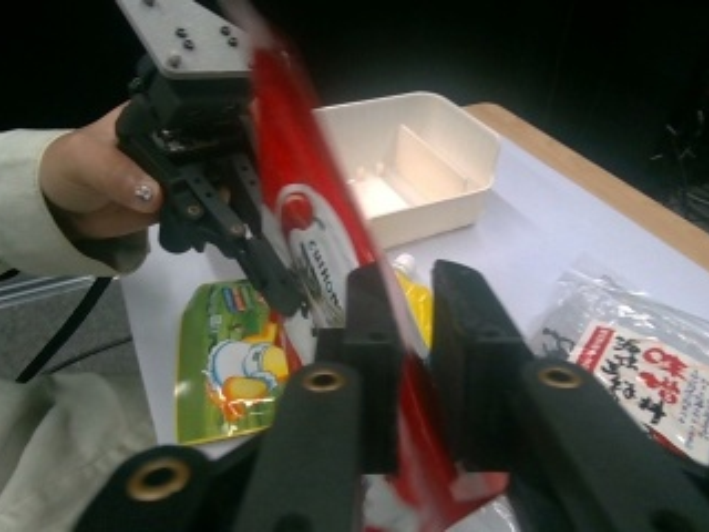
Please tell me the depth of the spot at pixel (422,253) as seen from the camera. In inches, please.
About 18.2 inches.
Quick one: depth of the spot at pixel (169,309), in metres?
It's about 0.402 metres away.
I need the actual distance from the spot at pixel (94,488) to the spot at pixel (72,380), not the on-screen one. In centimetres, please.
About 16.6 centimetres.
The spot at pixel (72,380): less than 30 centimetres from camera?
no
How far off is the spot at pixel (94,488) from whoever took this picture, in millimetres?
That's 320 millimetres.
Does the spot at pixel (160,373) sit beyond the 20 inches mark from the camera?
no
